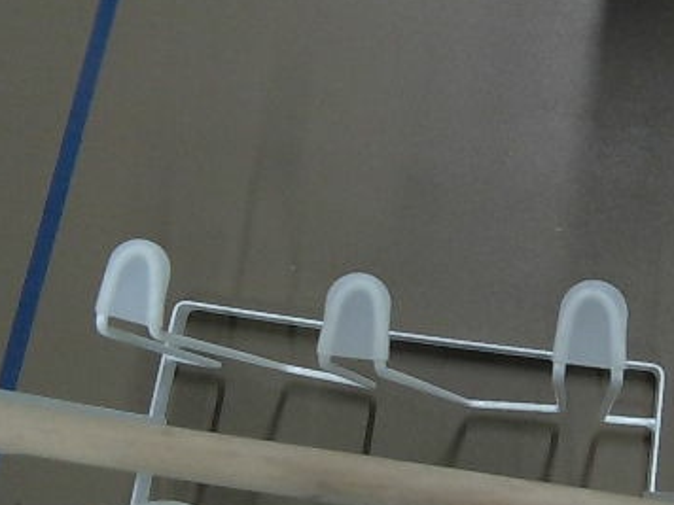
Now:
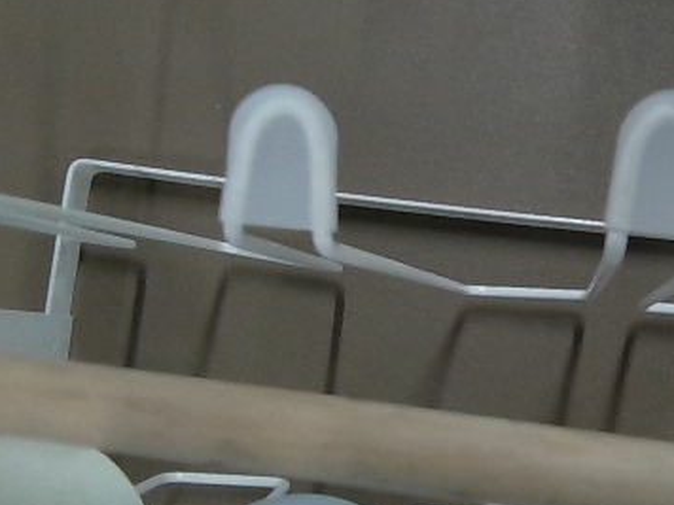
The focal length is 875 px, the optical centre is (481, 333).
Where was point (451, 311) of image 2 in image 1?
[458, 418]
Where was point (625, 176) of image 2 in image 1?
[565, 331]
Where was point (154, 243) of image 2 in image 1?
[240, 364]
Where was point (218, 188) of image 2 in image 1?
[298, 328]
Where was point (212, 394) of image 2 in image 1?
[315, 454]
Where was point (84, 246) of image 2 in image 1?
[179, 366]
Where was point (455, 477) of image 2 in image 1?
out of view
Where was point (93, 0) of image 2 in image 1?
[204, 187]
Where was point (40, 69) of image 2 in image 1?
[161, 235]
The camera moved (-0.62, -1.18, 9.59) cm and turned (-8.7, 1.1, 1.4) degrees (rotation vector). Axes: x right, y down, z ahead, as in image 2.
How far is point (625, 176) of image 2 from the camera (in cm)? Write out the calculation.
In image 1: (565, 331)
Lens distortion: small
Corrected for the turn = (565, 331) rotated by (8.7, -1.1, -1.4) degrees = (547, 195)
Disparity in x = 547 − 625 = -78 px
Pixels from centre = 547 − 481 = 66 px
Depth = (focal length × move right − pixels from centre × move ahead) ÷ disparity = (875 × (-0.62) − 66 × 9.59) ÷ (-78) = (-542.5 − 632.94) ÷ (-78) = -1175.44 ÷ (-78) = 15.1 cm
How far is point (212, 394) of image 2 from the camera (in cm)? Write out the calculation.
In image 1: (315, 454)
Lens distortion: small
Corrected for the turn = (315, 454) rotated by (8.7, -1.1, -1.4) degrees = (301, 325)
Disparity in x = 301 − 212 = 89 px
Pixels from centre = 301 − 481 = -180 px
Depth = (focal length × move right − pixels from centre × move ahead) ÷ disparity = (875 × (-0.62) − (-180) × 9.59) ÷ 89 = (-542.5 − (-1726.2)) ÷ 89 = 1183.7 ÷ 89 = 13.3 cm
